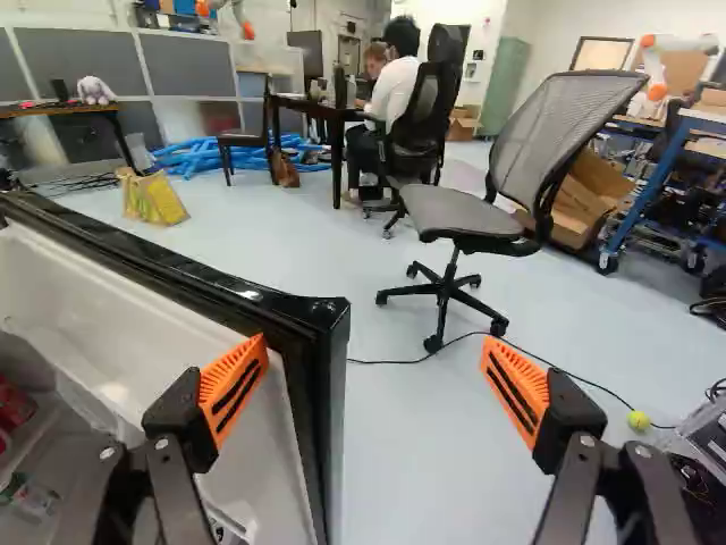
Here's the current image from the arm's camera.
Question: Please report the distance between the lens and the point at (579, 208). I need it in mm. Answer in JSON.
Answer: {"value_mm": 1997}

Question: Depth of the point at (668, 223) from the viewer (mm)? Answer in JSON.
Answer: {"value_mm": 1641}

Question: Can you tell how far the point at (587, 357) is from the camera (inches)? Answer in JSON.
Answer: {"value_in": 48.9}

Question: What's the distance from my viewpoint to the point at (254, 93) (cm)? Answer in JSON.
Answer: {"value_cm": 323.8}

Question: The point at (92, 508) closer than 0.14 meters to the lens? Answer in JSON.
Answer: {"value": true}

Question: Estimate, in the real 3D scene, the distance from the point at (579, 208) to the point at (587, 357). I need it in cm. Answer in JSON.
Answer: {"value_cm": 129.4}

